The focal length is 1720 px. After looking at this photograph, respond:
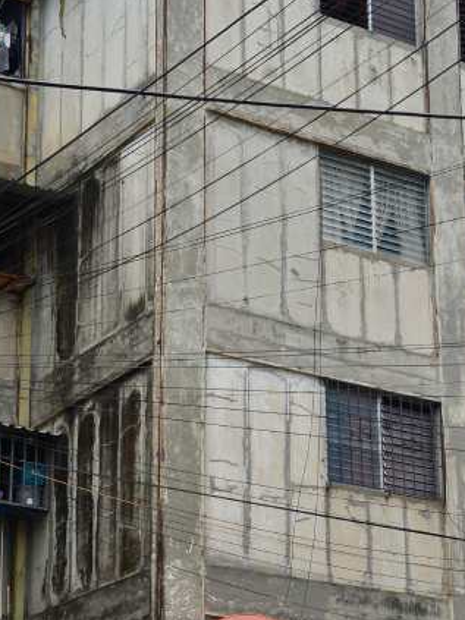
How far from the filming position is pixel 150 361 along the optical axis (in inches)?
927

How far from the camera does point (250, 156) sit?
2520cm

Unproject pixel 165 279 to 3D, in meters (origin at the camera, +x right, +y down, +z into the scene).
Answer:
(-0.93, -0.42, 23.78)

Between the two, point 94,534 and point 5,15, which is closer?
point 94,534

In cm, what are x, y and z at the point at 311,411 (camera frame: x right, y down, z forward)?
(112, 144, 2440)

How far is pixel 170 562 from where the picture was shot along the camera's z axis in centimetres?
2228

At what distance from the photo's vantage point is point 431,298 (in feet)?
86.3

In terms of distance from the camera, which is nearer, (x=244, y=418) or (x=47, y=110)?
(x=244, y=418)

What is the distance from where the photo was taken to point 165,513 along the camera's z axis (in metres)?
22.5

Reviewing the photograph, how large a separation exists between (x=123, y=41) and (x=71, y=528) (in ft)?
24.4

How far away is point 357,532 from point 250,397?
246 centimetres

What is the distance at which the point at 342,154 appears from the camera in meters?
26.4

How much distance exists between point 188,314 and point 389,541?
4363mm

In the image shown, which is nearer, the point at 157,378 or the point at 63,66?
the point at 157,378

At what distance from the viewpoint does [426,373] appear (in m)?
25.8

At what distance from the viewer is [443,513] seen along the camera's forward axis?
25.0m

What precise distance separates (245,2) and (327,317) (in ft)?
16.2

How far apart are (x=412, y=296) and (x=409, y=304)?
15 centimetres

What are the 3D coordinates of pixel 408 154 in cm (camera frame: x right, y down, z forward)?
(276, -243, 2704)

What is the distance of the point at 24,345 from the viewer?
26.9 meters

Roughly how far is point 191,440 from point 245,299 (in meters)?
2.40
